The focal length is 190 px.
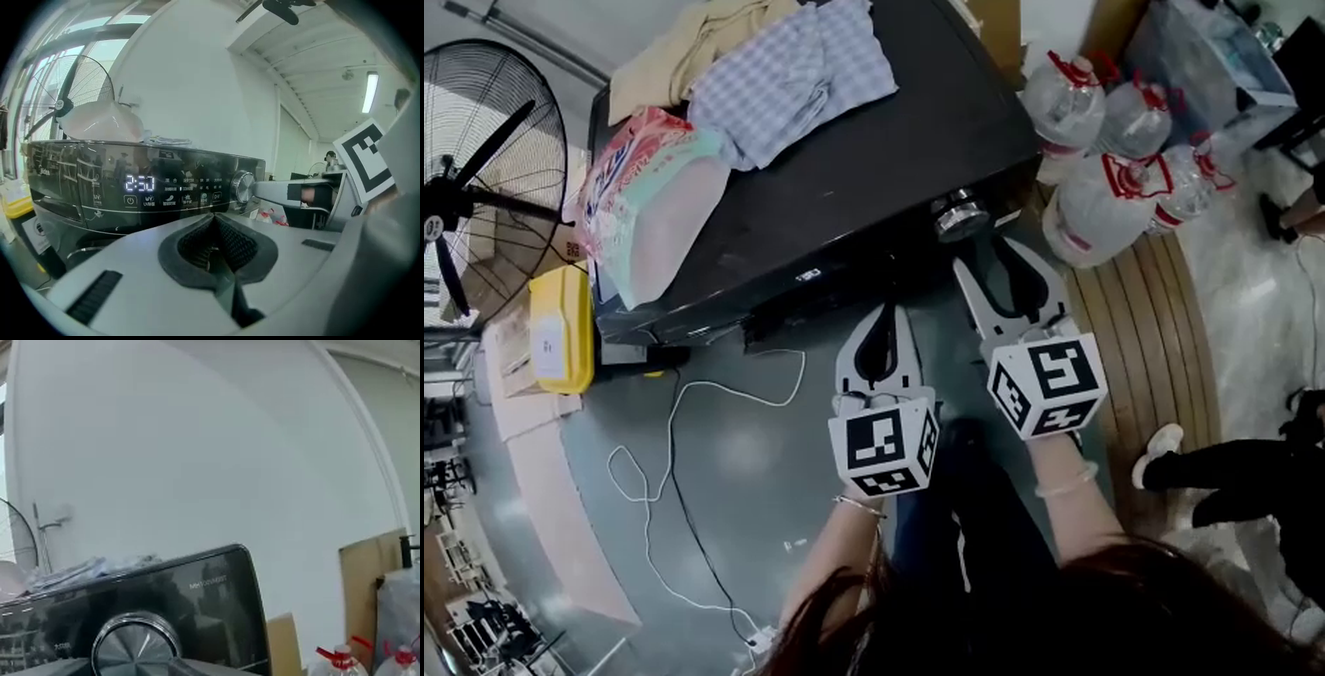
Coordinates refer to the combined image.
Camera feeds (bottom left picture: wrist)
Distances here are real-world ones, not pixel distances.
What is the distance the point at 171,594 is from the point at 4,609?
15.5cm

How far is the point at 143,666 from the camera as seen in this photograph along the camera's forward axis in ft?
0.310

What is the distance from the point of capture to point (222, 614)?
0.438 feet

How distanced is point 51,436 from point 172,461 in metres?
0.701

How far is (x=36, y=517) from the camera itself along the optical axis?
0.719 metres

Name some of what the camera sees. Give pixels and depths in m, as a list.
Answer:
- dial (133,657): 0.095 m

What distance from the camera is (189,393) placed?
1.046m

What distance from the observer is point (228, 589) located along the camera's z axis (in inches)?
5.51

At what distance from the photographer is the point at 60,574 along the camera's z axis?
0.219 m

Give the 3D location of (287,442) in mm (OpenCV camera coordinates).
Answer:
(404, -338, 1075)

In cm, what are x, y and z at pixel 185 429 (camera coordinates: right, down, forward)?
(-10.3, -38.5, 98.6)

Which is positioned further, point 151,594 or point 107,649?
point 151,594

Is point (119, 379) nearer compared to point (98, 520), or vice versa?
point (98, 520)

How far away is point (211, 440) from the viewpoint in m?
0.995

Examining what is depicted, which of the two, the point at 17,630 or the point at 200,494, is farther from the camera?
the point at 200,494

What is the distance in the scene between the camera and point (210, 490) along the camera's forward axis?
0.932m

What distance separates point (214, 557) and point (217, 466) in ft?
2.792

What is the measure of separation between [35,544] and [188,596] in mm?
879
